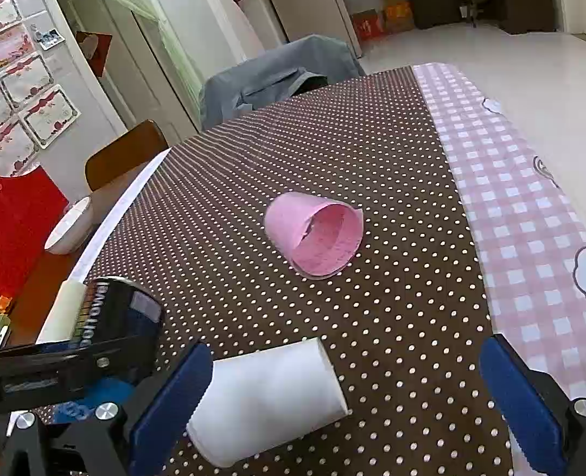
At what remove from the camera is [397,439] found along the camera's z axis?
0.166m

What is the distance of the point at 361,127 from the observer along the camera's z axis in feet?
1.494

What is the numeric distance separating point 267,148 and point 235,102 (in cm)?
49.4

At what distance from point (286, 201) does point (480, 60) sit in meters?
2.852

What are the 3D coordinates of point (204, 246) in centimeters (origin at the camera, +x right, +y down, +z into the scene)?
(-10.9, 1.0, 40.3)

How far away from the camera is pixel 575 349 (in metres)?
0.145

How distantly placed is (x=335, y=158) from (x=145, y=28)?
228.6 cm

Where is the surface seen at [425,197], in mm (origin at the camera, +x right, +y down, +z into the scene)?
(125, -39, 299)

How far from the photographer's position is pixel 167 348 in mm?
308

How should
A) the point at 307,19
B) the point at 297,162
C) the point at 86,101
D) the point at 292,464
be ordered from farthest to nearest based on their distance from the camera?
the point at 307,19 > the point at 86,101 > the point at 297,162 > the point at 292,464

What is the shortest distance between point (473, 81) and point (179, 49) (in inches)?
82.58

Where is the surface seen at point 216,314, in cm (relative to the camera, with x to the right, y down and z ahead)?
(-7.4, 7.2, 31.1)

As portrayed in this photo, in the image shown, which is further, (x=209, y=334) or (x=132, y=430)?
(x=209, y=334)

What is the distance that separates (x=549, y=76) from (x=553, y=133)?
88.1 cm

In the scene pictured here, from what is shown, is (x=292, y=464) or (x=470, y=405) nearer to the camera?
(x=470, y=405)

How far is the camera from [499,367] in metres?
0.085

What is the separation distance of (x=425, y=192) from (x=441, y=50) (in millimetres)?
3239

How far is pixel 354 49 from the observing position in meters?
3.285

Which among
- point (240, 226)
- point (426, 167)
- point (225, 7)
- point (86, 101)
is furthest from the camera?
point (225, 7)

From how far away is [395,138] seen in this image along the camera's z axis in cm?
39.8

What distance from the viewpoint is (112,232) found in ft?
1.955

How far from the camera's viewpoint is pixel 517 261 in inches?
8.24
